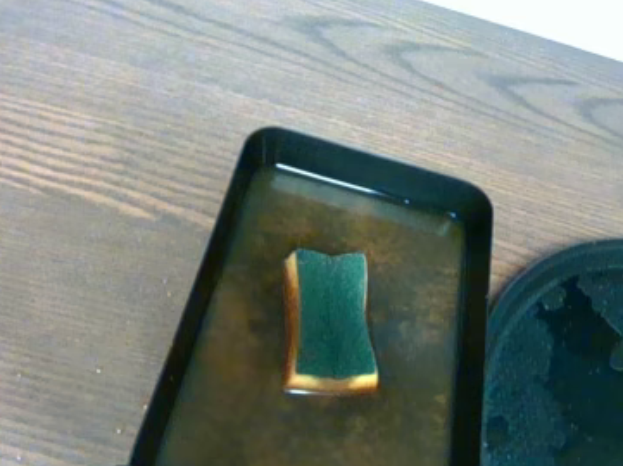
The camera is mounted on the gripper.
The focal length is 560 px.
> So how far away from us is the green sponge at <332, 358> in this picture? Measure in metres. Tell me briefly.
Seen from the camera, the green sponge at <332, 358> lies at a depth of 0.339 metres.
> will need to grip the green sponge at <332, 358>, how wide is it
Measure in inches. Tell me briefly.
The green sponge at <332, 358> is approximately 1.9 inches in width.
